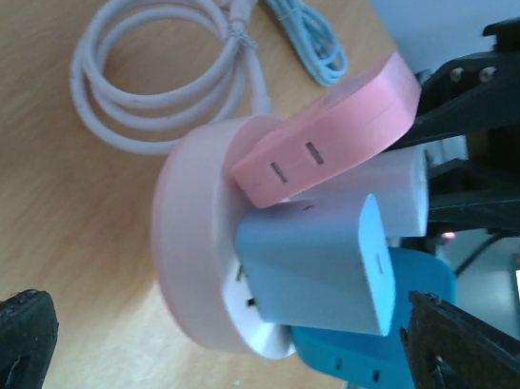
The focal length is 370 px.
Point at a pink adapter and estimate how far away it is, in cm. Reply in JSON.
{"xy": [365, 114], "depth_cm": 9.4}
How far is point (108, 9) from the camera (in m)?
0.22
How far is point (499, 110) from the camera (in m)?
0.15
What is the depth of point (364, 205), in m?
0.11
